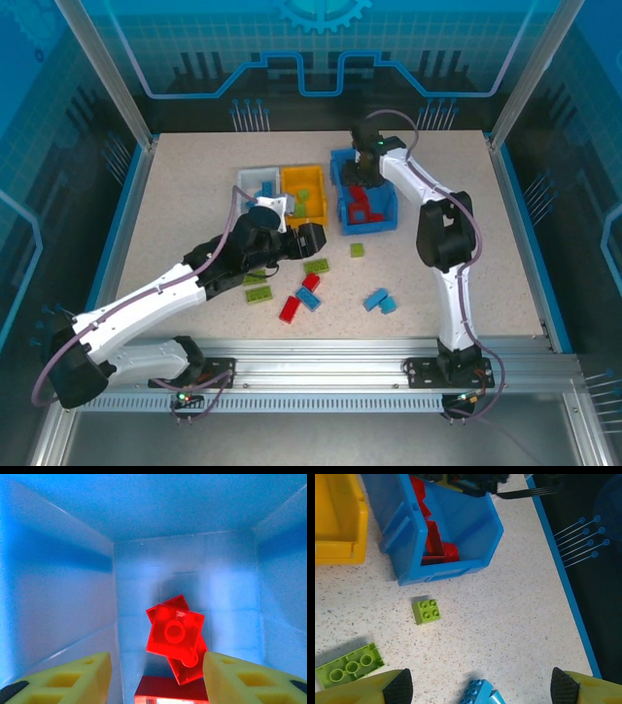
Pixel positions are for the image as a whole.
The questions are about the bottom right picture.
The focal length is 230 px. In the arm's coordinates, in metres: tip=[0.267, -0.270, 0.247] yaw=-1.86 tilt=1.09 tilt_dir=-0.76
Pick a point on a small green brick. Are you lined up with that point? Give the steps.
Small green brick: pixel (426, 611)
Where the gripper would land if lowered straight down: (345, 695)
Gap right in the picture ≈ 0.077 m
Gap up in the picture ≈ 0.115 m
Picture right, in the arm's axes = (cos(yaw), sin(yaw)) = (cos(-1.86), sin(-1.86)) = (-0.285, -0.958)
Picture up, in the arm's axes = (-sin(yaw), cos(yaw)) = (0.958, -0.285)
Move = gap right × picture right + gap up × picture up = 0.077 × (-0.285, -0.958) + 0.115 × (0.958, -0.285) = (0.088, -0.107) m
Target = tip + move = (0.267, -0.270) + (0.088, -0.107) = (0.355, -0.377) m
Length of the move = √(0.088² + (-0.107)²) = 0.139 m
Lined up (within 0.02 m)? 0.139 ≥ 0.02, so no
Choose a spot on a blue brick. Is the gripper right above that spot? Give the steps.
Blue brick: pixel (474, 703)
Where the gripper would land if lowered straight down: (345, 695)
Gap right in the picture ≈ 0.159 m
Gap up in the picture ≈ -0.007 m
Picture right, in the arm's axes = (cos(yaw), sin(yaw)) = (cos(-1.86), sin(-1.86)) = (-0.285, -0.958)
Picture up, in the arm's axes = (-sin(yaw), cos(yaw)) = (0.958, -0.285)
Move = gap right × picture right + gap up × picture up = 0.159 × (-0.285, -0.958) + (-0.007) × (0.958, -0.285) = (-0.052, -0.150) m
Target = tip + move = (0.267, -0.270) + (-0.052, -0.150) = (0.215, -0.420) m
Length of the move = √((-0.052)² + (-0.150)²) = 0.159 m
Lined up (within 0.02 m)? 0.159 ≥ 0.02, so no
